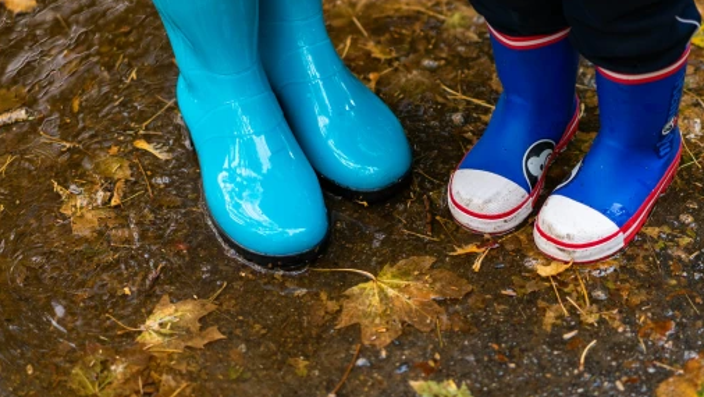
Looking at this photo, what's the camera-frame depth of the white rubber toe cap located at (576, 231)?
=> 1.33 m.
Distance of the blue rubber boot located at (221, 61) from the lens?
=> 1.33 m.
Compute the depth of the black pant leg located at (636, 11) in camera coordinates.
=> 1.19 m.
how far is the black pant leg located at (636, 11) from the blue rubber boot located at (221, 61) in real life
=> 0.36 m.
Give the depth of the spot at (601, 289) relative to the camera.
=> 1.33 m.
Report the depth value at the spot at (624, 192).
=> 1.35 m.
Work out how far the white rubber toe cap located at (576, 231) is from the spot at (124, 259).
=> 0.39 m.
